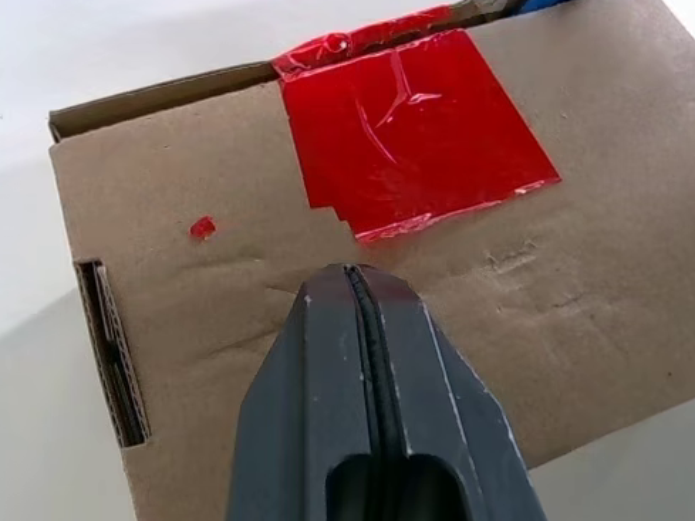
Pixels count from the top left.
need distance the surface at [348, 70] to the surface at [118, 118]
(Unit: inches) 2.0 in
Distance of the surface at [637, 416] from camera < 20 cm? Yes
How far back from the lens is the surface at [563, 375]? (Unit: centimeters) 10.3 cm
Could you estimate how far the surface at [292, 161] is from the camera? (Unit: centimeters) 11.4 cm
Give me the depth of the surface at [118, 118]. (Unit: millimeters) 117 mm
